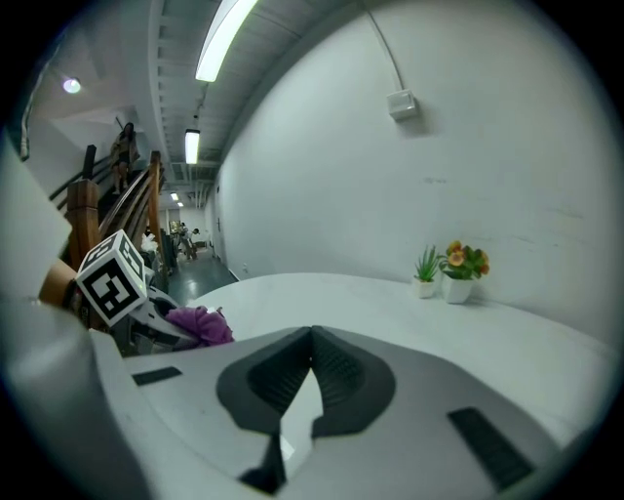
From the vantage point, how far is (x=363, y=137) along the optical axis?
18.15 inches

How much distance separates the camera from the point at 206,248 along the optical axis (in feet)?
12.351

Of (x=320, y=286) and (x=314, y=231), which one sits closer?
(x=320, y=286)

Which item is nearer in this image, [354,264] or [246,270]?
[354,264]

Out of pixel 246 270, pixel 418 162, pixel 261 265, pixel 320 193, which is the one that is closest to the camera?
pixel 418 162

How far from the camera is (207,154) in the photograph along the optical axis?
250.2 centimetres

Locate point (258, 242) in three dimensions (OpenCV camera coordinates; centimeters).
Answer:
(-46.8, -10.2, 129.9)

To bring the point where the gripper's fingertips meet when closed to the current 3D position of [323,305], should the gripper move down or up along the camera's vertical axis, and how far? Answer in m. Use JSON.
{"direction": "down", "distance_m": 0.070}

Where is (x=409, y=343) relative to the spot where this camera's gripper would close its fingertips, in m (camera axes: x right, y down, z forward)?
(0.173, 0.097, 0.094)

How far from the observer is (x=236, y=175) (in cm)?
167.9

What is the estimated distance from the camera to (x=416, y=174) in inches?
14.26

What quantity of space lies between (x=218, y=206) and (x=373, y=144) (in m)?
3.293

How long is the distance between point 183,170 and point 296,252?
392.5 cm

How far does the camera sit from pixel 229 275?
2.465m

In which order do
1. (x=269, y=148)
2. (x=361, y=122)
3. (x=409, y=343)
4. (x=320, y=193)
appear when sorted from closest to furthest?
1. (x=409, y=343)
2. (x=361, y=122)
3. (x=320, y=193)
4. (x=269, y=148)

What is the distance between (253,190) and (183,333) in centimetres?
135.9

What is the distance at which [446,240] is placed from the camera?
333 mm

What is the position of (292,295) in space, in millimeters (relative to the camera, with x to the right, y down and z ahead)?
(-51, 114, 397)

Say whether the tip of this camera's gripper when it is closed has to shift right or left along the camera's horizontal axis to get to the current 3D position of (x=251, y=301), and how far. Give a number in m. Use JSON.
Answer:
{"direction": "left", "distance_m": 0.149}

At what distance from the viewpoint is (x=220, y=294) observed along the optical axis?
0.391 metres

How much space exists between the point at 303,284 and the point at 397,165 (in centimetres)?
49.4

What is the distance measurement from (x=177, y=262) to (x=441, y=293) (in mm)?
4978

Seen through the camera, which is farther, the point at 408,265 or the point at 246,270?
the point at 246,270

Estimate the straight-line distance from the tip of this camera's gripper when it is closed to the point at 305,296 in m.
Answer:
0.291

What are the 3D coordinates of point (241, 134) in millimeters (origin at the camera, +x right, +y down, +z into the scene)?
(-885, -1531, 1493)

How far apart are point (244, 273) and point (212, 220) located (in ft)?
8.985

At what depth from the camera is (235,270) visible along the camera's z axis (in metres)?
2.174
